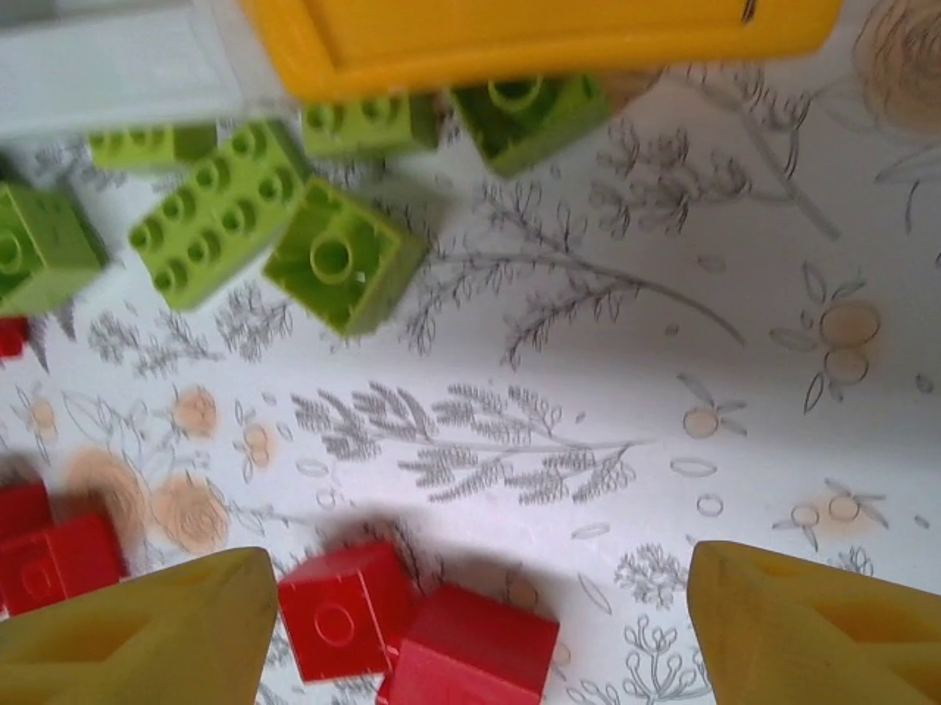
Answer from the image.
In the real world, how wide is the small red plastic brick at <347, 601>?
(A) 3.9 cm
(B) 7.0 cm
(A) 3.9 cm

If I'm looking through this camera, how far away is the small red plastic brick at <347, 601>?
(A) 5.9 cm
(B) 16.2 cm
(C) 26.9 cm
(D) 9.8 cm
(B) 16.2 cm

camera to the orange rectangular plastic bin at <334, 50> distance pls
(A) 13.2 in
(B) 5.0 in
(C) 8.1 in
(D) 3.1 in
(B) 5.0 in

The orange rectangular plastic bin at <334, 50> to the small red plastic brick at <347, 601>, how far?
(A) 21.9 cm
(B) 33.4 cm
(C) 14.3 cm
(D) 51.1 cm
(C) 14.3 cm

